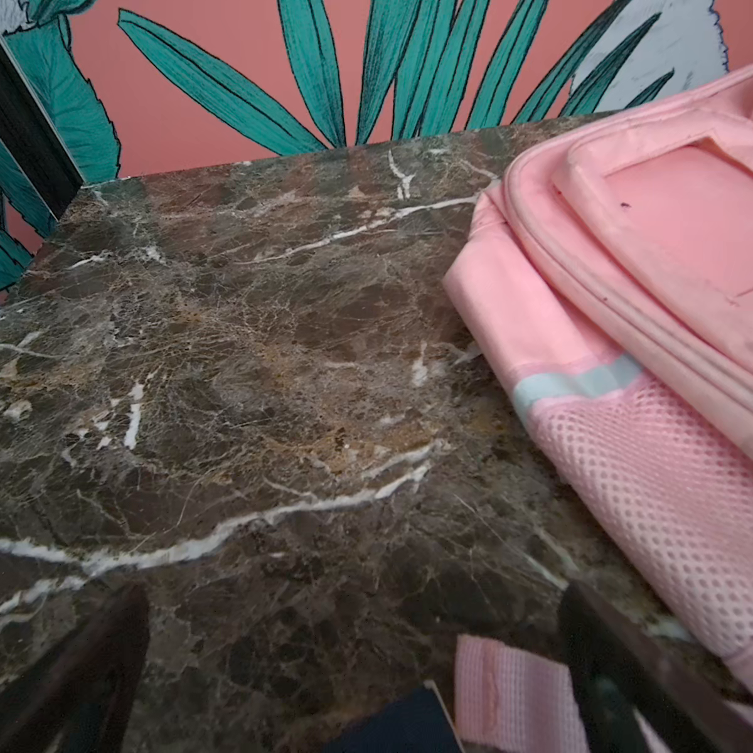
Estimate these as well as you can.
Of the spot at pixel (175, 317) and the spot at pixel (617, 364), the spot at pixel (617, 364) is higher.
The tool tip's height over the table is 3 inches.
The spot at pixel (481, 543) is 0 inches above the table.
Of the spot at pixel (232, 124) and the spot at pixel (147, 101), the spot at pixel (147, 101) is higher.
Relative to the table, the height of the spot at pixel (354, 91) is 1 inch.
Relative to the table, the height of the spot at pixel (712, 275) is 2 inches.
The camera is 7 inches above the table.
